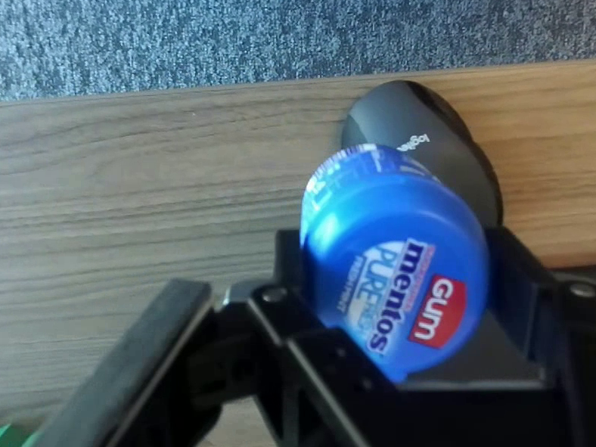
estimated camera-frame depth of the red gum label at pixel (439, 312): 152mm.
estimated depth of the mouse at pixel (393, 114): 280mm.
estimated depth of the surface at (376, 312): 152mm.
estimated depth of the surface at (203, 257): 327mm.
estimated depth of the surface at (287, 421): 107mm.
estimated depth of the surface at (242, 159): 312mm.
